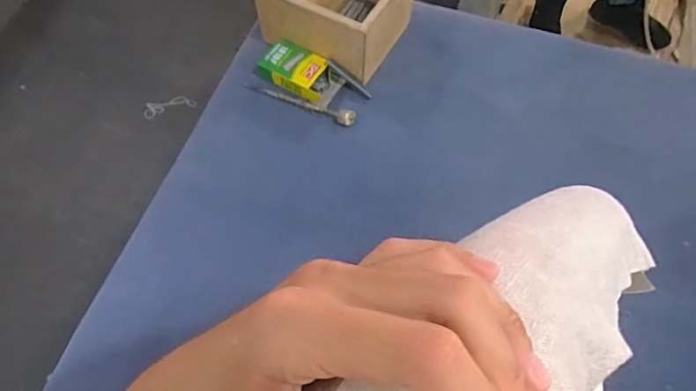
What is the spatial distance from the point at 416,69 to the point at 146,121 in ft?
3.949

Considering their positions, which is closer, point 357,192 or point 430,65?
point 357,192

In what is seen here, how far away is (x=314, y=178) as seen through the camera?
2.634 ft

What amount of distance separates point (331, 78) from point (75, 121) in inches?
47.37

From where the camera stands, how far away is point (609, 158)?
33.41 inches

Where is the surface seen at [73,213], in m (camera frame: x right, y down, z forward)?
(-0.908, 0.060, 1.628)

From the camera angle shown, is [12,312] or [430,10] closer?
[430,10]

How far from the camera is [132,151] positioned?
1.724 m

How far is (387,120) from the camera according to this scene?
2.781 ft

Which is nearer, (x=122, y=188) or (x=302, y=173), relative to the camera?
(x=302, y=173)

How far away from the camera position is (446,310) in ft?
0.479

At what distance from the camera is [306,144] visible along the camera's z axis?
2.714 feet

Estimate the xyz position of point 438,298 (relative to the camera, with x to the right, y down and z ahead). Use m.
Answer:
(0.027, 0.031, 0.147)

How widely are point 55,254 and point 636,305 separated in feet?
5.401

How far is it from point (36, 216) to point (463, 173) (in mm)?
1435

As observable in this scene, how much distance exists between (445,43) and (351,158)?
0.319 meters

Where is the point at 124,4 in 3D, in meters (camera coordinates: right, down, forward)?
(-0.936, -0.800, 2.063)

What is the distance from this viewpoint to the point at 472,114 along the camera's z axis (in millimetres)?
848

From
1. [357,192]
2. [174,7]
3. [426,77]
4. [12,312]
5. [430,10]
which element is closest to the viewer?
[357,192]

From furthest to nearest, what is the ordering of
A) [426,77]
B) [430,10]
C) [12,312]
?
[12,312] > [430,10] > [426,77]

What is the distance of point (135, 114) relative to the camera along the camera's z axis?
68.97 inches

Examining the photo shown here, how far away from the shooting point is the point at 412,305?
149 millimetres

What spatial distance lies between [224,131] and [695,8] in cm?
168.2
